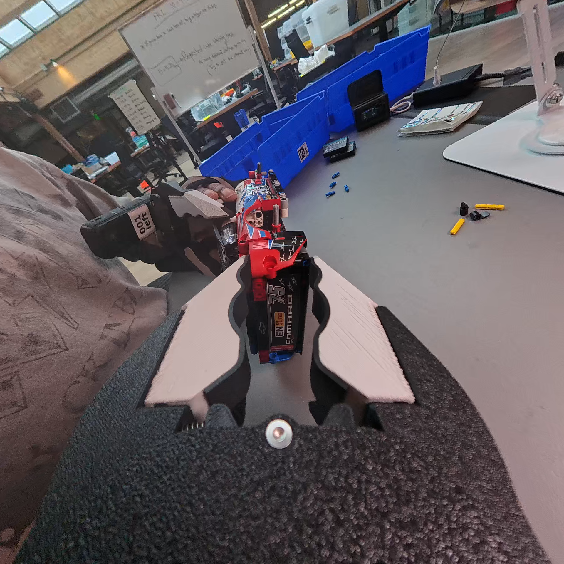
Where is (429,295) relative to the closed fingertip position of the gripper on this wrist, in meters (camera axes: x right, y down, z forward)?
(0.132, 0.027, 0.059)

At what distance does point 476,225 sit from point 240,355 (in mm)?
282

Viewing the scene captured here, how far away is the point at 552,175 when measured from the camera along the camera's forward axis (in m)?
0.239

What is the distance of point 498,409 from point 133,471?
7.54 inches

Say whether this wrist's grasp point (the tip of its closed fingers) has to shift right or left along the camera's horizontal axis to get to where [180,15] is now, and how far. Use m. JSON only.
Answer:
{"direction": "left", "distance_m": 0.765}

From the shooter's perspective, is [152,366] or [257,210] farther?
[257,210]

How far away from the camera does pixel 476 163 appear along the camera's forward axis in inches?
11.92

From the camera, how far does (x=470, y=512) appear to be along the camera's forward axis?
4.1 cm

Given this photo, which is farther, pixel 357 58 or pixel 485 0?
pixel 357 58

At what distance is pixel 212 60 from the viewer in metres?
1.976

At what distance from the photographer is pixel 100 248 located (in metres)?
0.267

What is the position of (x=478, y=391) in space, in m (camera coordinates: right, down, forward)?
(0.127, 0.071, 0.153)

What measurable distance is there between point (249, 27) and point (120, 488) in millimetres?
2817

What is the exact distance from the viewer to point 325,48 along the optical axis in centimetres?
207.2

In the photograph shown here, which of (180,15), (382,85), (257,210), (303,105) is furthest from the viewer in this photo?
(180,15)

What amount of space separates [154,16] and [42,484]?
2.708 m

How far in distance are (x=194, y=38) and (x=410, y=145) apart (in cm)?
241.3

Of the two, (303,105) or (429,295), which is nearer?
(429,295)

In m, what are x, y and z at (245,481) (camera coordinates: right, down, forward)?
(-0.007, 0.038, 0.045)

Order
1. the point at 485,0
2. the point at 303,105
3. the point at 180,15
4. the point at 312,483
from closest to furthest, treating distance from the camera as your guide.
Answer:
1. the point at 312,483
2. the point at 485,0
3. the point at 303,105
4. the point at 180,15

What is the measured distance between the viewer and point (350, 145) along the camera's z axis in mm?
499

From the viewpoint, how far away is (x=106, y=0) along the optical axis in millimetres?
4558

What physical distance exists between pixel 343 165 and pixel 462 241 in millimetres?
314

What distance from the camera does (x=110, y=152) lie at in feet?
15.023

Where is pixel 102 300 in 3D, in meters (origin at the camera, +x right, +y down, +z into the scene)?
(-0.222, 0.023, 0.293)

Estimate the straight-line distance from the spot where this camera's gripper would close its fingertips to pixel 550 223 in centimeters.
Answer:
24.7

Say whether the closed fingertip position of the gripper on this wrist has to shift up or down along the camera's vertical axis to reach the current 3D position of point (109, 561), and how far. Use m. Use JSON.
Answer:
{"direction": "down", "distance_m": 0.058}
